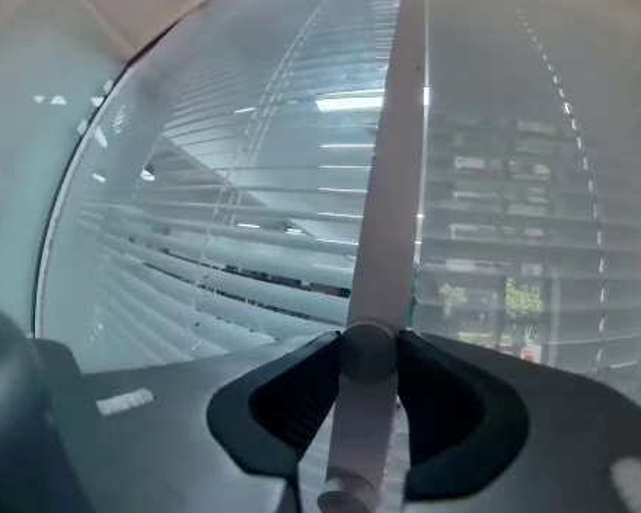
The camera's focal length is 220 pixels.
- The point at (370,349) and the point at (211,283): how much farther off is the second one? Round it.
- about 9 cm
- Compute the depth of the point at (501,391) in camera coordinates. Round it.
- about 5 cm
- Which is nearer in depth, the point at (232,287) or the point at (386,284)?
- the point at (386,284)
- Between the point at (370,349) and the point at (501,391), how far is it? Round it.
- about 7 cm
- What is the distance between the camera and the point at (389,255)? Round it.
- about 11 cm
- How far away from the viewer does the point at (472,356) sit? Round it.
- about 7 cm
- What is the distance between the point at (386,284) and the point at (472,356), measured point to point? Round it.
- about 5 cm
